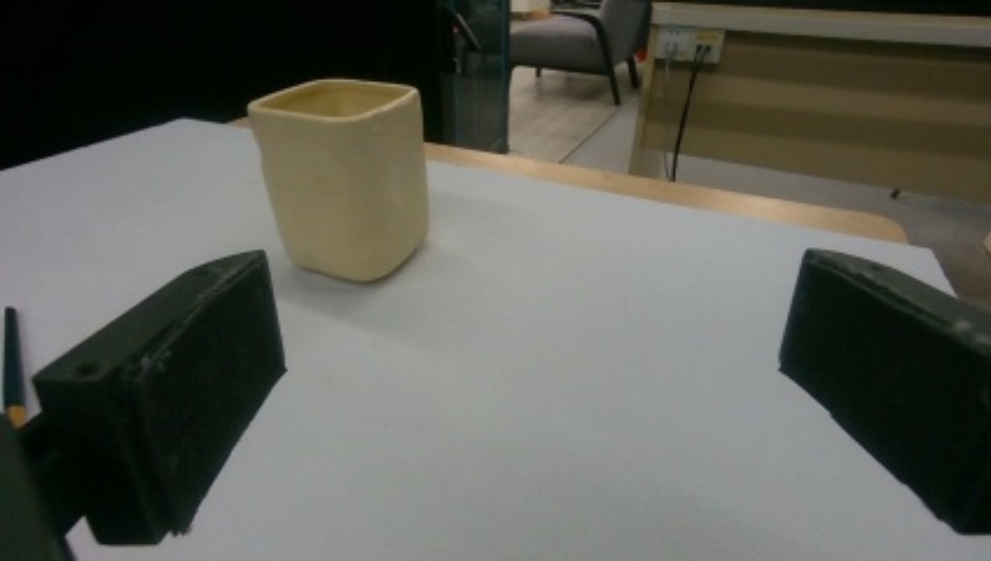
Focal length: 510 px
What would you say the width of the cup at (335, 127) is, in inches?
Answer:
3.8 in
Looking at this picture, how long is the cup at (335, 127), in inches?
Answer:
5.5 in
